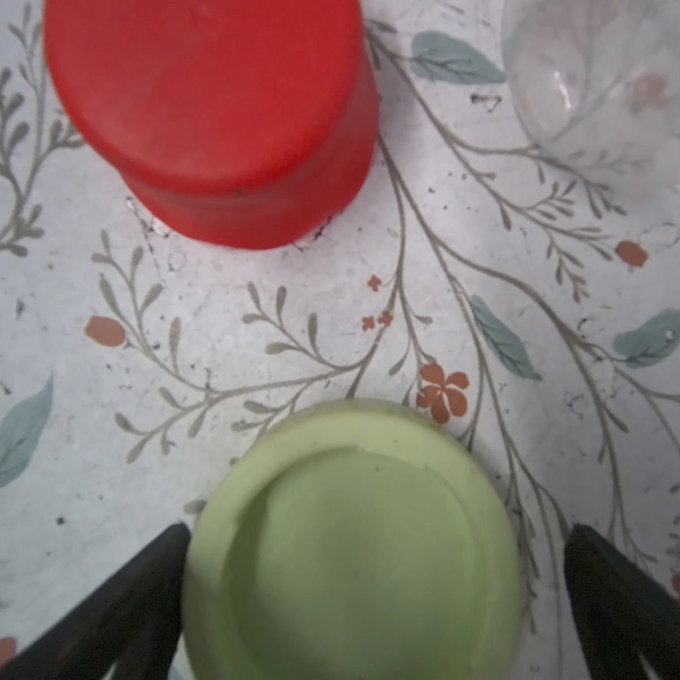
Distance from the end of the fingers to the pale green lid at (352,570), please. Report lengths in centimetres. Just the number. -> 0.9
